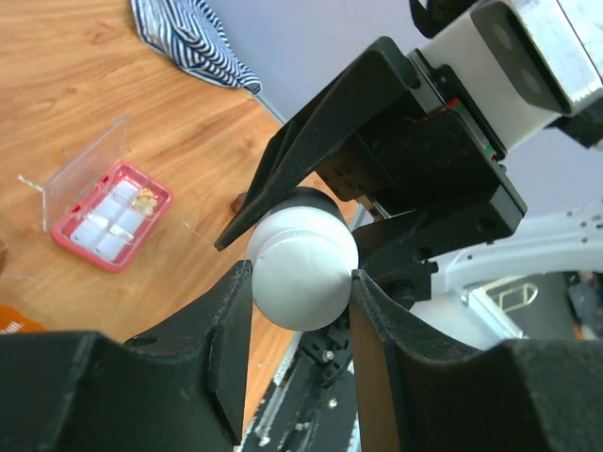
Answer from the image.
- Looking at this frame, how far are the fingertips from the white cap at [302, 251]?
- ~1.8 centimetres
